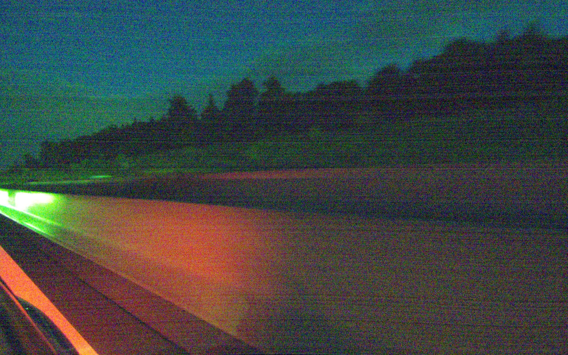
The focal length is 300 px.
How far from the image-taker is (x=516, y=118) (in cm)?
2411

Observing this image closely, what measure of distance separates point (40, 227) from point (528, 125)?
1171 inches

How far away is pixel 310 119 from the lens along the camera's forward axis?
75.8 meters

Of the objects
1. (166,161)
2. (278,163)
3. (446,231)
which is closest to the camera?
(446,231)

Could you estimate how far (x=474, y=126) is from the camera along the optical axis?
25.3 m

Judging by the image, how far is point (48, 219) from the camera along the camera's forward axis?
28.5 ft

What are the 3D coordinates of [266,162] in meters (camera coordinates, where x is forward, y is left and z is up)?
(37.81, 1.69, 1.72)

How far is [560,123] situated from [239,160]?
33.5 meters

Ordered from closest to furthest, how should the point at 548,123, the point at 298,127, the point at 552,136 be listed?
the point at 552,136, the point at 548,123, the point at 298,127

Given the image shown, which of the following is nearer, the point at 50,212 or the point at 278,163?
the point at 50,212

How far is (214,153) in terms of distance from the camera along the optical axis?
50653 mm

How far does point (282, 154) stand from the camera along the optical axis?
37458mm

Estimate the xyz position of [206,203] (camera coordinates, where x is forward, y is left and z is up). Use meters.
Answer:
(5.91, 1.47, -0.53)

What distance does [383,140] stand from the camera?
30.0 meters

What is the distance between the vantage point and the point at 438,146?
81.0 feet

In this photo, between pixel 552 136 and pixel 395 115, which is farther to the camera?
pixel 395 115

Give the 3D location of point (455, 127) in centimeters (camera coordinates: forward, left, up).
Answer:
(2624, -1562, 427)

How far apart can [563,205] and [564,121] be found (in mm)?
25319

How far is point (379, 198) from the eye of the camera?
11.5 ft

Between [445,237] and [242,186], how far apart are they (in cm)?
406

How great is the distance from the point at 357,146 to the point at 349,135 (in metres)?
3.79

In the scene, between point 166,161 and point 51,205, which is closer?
point 51,205

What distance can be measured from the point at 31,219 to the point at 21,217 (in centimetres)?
183
